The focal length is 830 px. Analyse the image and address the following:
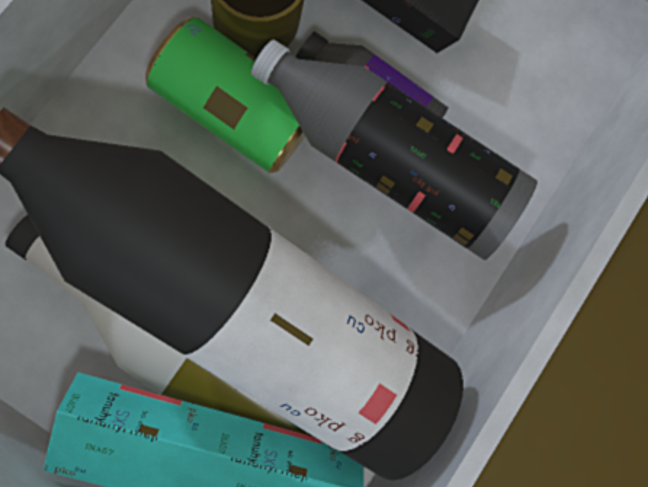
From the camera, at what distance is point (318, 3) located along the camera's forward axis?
0.68 m

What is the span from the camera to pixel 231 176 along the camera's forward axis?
0.67 metres

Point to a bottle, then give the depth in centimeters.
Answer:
(230, 294), 45.5 centimeters

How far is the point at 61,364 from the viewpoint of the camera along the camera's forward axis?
645 millimetres

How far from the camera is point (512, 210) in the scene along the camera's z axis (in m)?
0.55

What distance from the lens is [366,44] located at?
2.249 feet

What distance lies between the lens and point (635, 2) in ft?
2.34

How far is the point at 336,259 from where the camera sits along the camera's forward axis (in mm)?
670

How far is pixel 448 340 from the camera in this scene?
0.67 m
